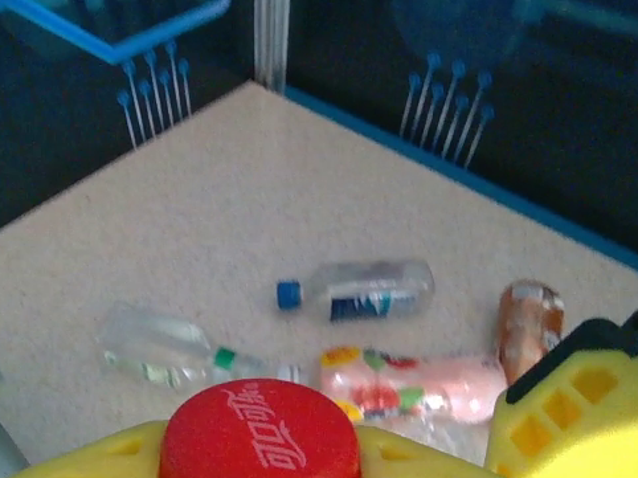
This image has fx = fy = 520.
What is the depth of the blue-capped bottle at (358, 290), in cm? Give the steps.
True span ≈ 16.2 cm
Edges: (276, 295), (432, 286)
Apparent span = sqrt((432 - 276)^2 + (295 - 286)^2) = 156 px
Distance from the camera = focal length * true span / apparent span = 520 * 16.2 / 156 = 54.0 cm
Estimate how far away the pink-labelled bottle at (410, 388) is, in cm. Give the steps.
True span ≈ 5.2 cm
Edges: (409, 416), (413, 357)
Apparent span = sqrt((413 - 409)^2 + (416 - 357)^2) = 59 px
Distance from the camera = focal length * true span / apparent span = 520 * 5.2 / 59 = 45.8 cm
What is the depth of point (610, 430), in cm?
13.9
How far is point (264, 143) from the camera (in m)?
0.772
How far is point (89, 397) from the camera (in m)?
0.511
